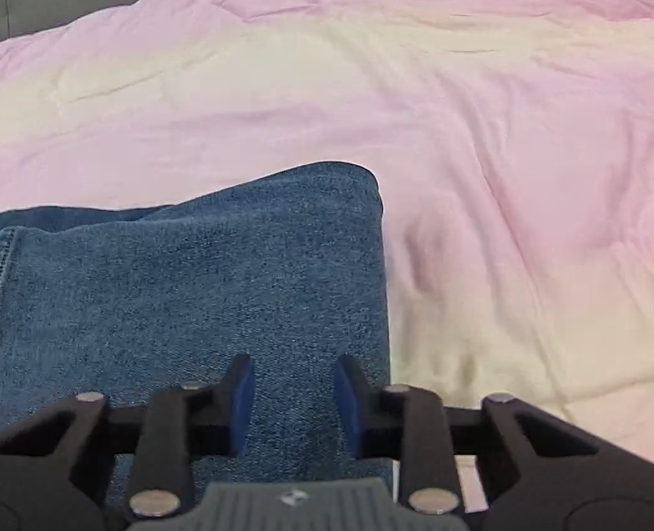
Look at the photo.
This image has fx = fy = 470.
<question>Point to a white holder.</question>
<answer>Not in frame</answer>
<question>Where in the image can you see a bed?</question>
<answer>[491, 112]</answer>
